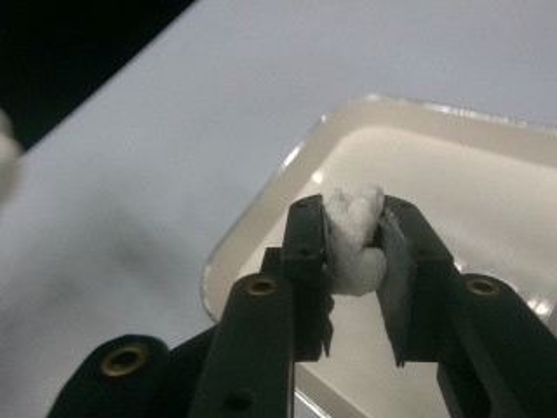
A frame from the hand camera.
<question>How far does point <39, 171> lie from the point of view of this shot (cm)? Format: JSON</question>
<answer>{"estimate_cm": 38.7}</answer>
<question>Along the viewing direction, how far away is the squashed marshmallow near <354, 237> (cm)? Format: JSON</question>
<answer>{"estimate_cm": 9.2}</answer>
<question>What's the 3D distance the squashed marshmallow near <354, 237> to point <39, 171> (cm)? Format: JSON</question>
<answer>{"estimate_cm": 38.8}</answer>
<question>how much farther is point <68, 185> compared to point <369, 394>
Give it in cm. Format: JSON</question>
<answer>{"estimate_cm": 20.1}</answer>
